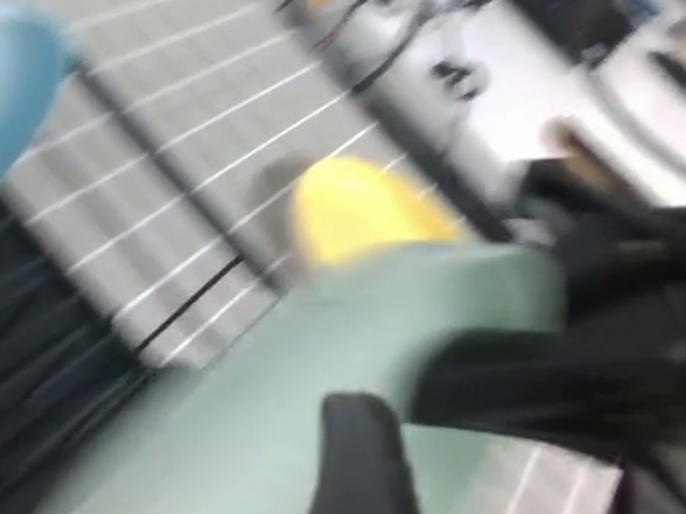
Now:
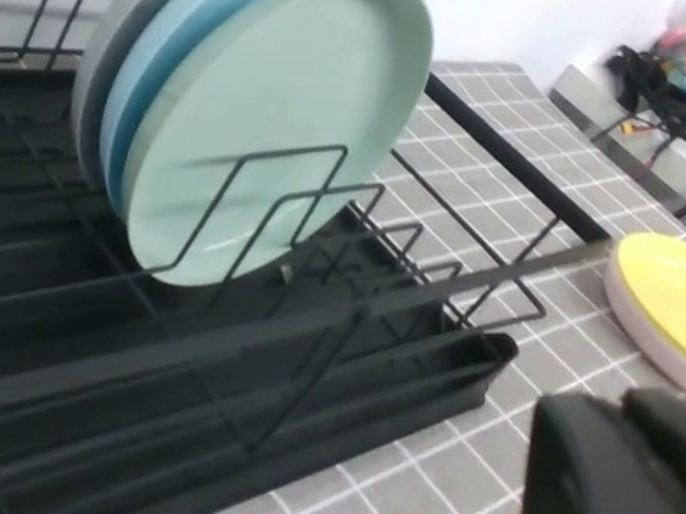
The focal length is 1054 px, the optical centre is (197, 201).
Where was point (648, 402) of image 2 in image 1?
on the gripper
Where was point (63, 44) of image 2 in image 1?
out of view
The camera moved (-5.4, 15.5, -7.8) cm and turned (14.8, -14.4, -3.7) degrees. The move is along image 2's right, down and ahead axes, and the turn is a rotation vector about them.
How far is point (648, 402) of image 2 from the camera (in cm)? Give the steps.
Same point in image 1: it moves with the camera, so can't triangulate
Depth by eye ≈ 10.6 cm
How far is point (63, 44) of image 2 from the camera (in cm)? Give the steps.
Same point in image 1: out of view, so can't triangulate
Depth by eye ≈ 67.9 cm
